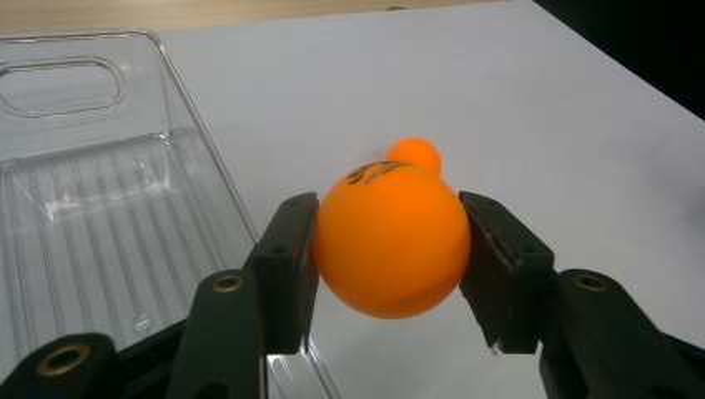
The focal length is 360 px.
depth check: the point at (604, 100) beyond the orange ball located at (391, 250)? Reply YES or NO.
YES
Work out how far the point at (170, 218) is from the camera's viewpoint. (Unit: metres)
0.210 m
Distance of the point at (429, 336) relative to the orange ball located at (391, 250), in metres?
0.156 m
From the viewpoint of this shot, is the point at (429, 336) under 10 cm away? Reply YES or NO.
NO
